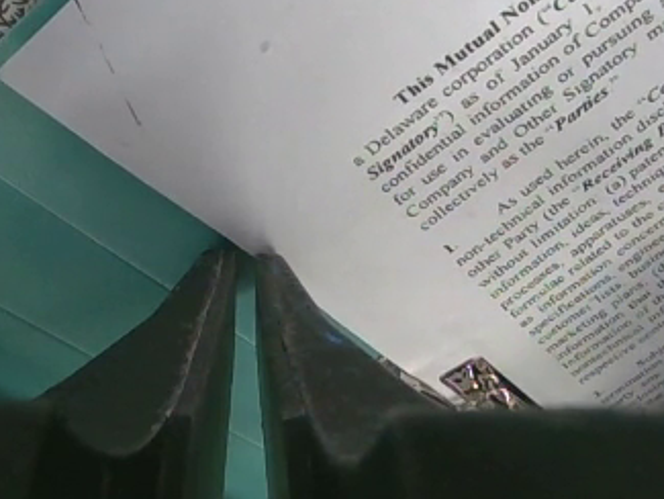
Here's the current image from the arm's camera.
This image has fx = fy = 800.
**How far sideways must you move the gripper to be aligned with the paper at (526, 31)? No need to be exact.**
5 cm to the right

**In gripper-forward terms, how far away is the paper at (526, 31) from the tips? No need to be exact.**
2 cm

